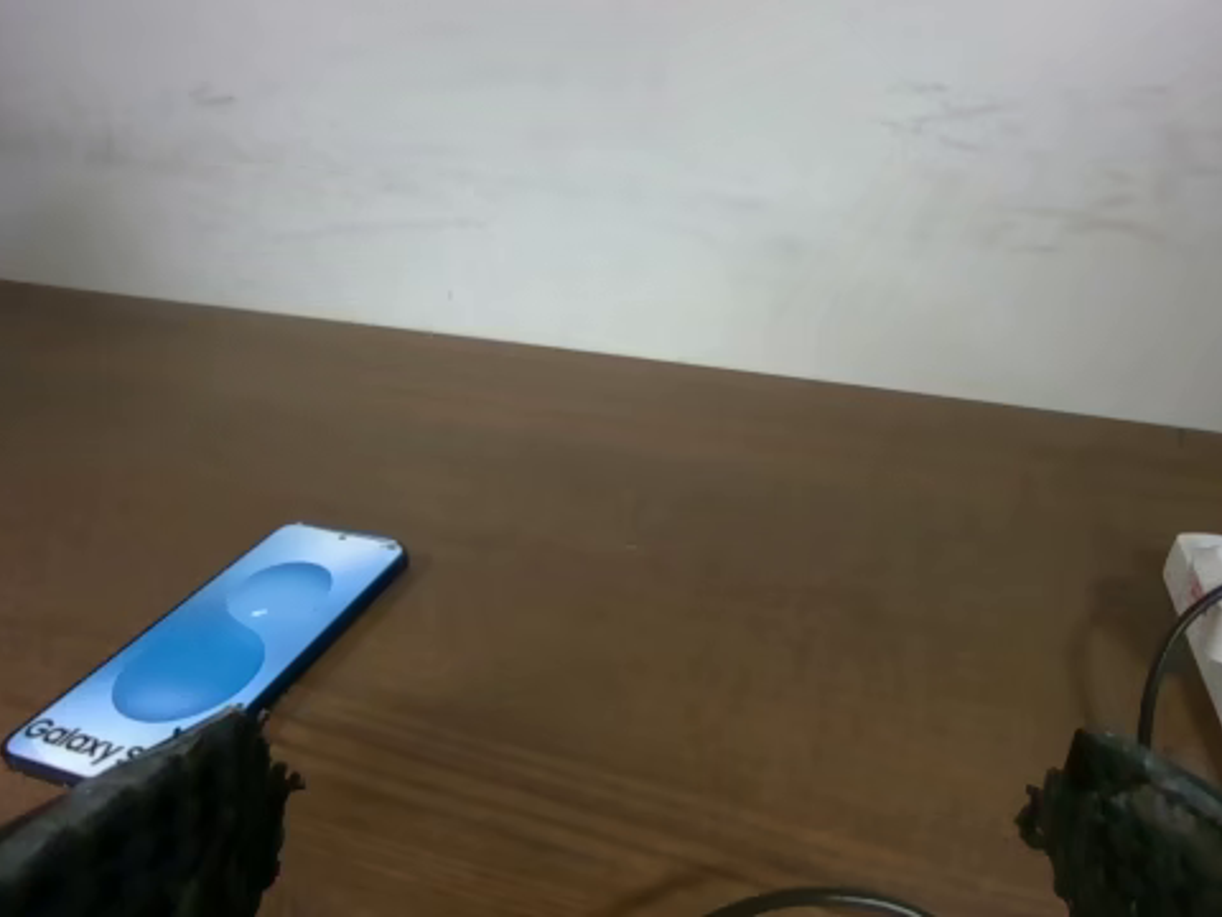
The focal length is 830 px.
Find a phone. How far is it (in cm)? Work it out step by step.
Pixel: (215, 661)
Edges: (59, 780), (376, 536)
Size in the image = sqrt((376 - 59)^2 + (780 - 536)^2) = 400 px
Real size: about 15.8 cm
Distance from the camera = focal length * real size / size in the image = 830 * 15.8 / 400 = 32.8 cm
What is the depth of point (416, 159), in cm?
62.4
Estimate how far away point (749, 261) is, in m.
0.59
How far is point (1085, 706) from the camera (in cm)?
33.7
